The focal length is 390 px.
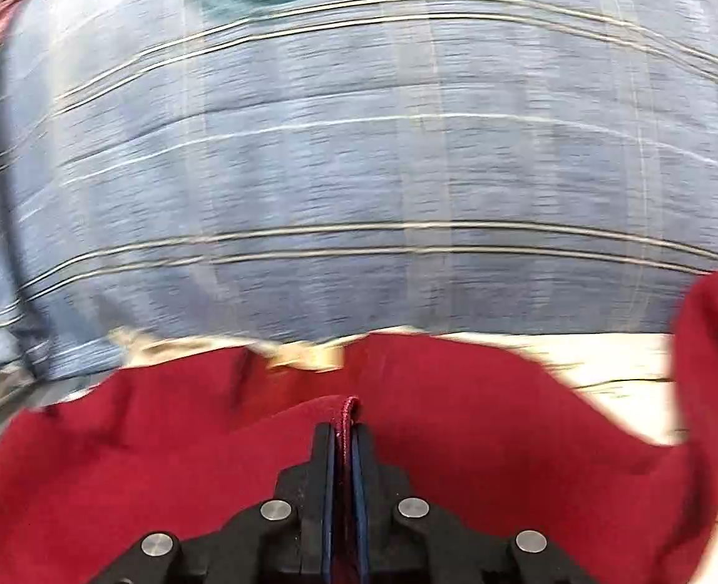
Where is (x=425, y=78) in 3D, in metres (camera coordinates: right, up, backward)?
(0.041, 0.127, -0.200)

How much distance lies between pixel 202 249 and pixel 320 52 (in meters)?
0.154

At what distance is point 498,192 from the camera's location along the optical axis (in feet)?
0.697

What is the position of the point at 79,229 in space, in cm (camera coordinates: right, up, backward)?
(-23.5, 6.0, -26.1)

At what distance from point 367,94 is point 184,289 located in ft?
0.615

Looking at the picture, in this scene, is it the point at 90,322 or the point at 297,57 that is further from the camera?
the point at 90,322

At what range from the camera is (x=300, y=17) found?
0.643ft

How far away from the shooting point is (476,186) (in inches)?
8.41

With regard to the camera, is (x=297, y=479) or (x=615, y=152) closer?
(x=297, y=479)

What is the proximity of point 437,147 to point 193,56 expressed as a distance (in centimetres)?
17.4

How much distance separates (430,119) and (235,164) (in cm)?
12.4

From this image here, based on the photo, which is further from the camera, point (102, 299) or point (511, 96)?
point (102, 299)

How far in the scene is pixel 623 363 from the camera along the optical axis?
0.649 ft

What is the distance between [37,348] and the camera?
302 millimetres

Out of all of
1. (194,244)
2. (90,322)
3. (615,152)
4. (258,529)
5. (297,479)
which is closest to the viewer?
(258,529)

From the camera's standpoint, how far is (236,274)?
10.14 inches

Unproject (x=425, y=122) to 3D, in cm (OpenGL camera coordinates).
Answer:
(3.9, 10.0, -20.8)

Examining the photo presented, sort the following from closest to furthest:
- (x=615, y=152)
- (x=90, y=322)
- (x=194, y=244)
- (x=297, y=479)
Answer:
(x=297, y=479) < (x=615, y=152) < (x=194, y=244) < (x=90, y=322)

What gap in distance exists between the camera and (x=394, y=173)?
22.0 cm

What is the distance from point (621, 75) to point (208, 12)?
0.271 m

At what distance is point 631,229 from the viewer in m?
0.201

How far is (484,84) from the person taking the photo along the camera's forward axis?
0.639ft

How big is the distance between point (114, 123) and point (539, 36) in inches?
11.86
